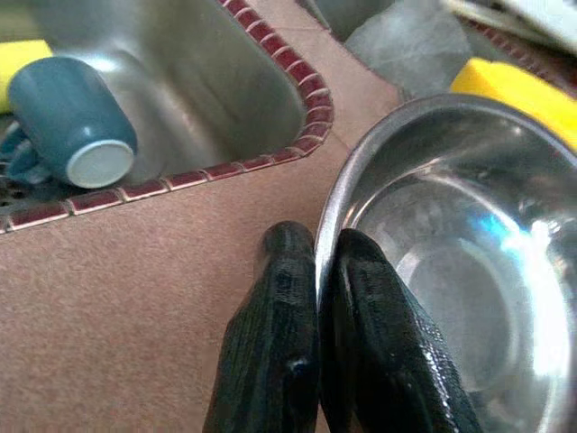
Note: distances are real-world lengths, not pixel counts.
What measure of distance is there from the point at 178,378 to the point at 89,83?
30.2 centimetres

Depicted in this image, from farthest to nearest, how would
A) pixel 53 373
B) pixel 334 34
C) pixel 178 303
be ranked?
pixel 334 34 > pixel 178 303 > pixel 53 373

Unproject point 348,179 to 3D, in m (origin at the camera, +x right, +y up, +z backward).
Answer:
(0.014, 0.008, -0.089)

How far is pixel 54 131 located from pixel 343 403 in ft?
1.057

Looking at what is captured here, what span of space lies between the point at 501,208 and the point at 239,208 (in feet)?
0.385

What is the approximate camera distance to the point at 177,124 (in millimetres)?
396

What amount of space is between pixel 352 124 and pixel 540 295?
0.478ft

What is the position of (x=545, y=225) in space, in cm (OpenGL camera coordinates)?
(11.1, -0.5, -15.8)

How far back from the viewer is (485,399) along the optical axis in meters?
0.142

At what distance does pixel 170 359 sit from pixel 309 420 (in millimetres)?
74

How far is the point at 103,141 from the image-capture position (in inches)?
11.70

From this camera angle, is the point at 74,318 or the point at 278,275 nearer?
the point at 278,275

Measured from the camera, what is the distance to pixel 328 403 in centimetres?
7.1

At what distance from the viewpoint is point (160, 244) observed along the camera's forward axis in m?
0.142

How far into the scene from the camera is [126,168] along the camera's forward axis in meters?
0.329

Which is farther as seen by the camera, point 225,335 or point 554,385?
point 554,385

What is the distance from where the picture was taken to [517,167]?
14.9 cm

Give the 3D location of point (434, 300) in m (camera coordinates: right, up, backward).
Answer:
(0.056, -0.034, -0.143)

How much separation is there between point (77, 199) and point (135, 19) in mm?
320

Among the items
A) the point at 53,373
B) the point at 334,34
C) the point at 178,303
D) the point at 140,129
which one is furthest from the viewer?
the point at 140,129

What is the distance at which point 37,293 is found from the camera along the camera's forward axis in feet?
0.384

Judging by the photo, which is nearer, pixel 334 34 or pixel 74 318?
pixel 74 318

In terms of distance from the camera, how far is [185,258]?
14.2 centimetres
